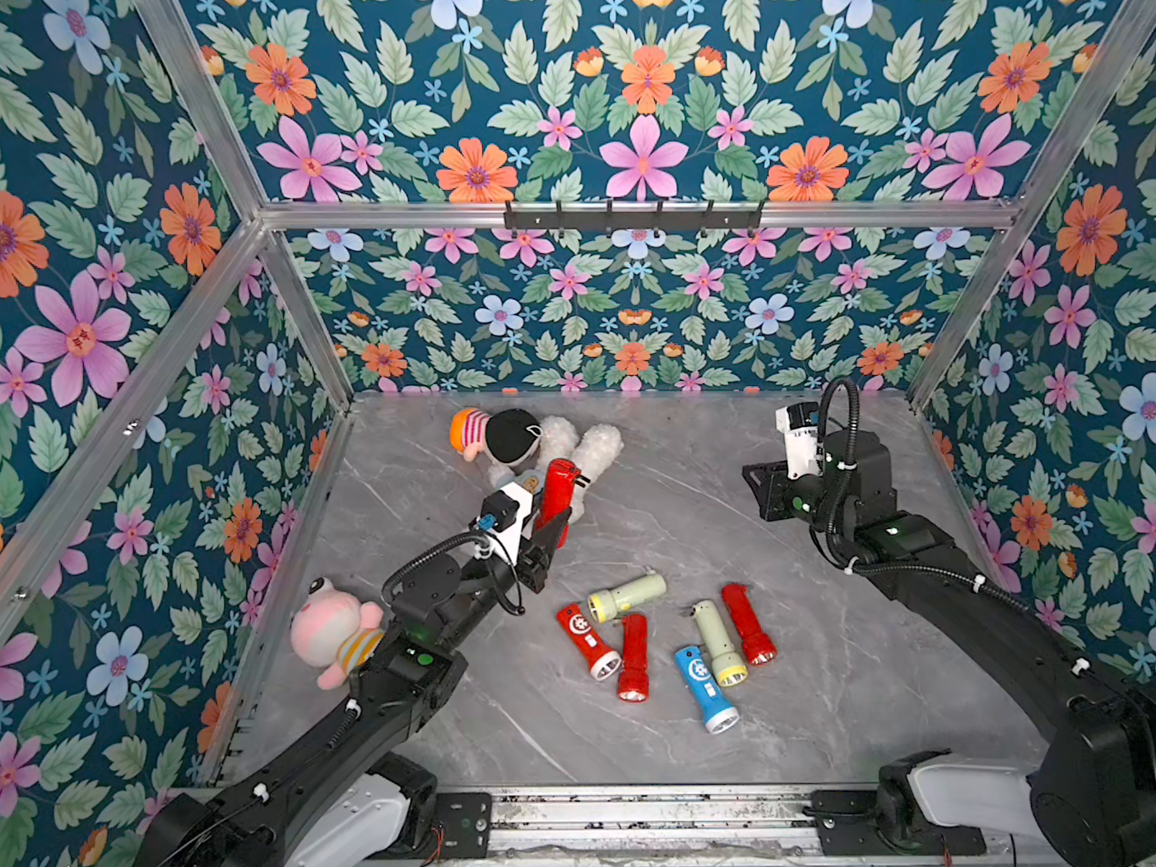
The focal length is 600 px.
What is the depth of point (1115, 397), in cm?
80.4
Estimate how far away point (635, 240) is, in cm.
100.1
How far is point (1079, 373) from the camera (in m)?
0.856
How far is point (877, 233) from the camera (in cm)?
99.5
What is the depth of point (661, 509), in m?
1.056
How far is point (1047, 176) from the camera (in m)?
0.890
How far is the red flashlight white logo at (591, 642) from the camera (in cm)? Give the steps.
Real span ~ 12.1 cm
Opposite edges: (568, 606), (614, 679)
Apparent span = sqrt((614 - 568)**2 + (679 - 606)**2) = 86 px
Distance = focal length * real span / apparent span = 600 * 12.1 / 86 = 84.4 cm
